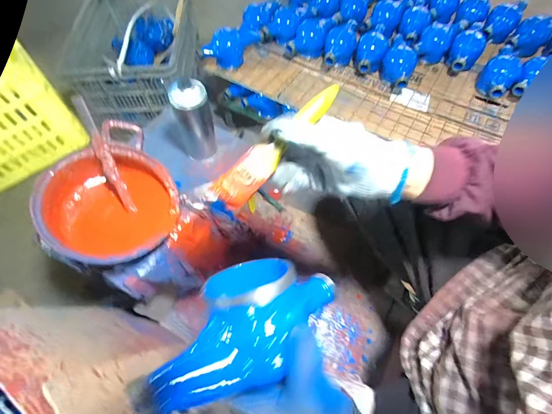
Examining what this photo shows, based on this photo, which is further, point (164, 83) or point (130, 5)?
point (130, 5)

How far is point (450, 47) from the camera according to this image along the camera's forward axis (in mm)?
857

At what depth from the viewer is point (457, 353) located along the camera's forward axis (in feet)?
1.167

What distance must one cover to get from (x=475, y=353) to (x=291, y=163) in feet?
0.985

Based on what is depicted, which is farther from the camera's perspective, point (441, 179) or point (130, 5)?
point (130, 5)

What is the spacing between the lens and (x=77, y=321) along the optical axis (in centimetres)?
48.4

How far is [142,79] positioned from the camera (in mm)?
834

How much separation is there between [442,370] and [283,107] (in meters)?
0.680

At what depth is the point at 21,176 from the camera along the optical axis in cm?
96.6

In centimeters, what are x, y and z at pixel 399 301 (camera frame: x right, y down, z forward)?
(29.2, 22.3, 70.9)

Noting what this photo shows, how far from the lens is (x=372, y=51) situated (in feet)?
2.729

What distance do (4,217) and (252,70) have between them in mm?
848

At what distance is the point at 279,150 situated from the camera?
314 millimetres

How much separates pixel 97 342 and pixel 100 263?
127 mm

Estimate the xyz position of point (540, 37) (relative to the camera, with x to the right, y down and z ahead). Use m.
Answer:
(0.777, -0.500, 0.882)

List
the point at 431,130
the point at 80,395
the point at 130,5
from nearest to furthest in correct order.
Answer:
1. the point at 80,395
2. the point at 431,130
3. the point at 130,5

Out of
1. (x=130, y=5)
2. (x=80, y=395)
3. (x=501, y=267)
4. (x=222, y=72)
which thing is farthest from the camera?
(x=130, y=5)

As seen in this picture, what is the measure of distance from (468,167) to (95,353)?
0.535 m

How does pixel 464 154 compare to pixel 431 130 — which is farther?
pixel 431 130

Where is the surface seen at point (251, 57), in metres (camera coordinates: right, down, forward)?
(-0.073, -0.438, 0.877)

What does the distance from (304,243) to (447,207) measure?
49.7 cm

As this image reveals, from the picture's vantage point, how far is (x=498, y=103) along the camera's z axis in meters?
0.829

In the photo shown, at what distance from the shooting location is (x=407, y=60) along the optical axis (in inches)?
32.43
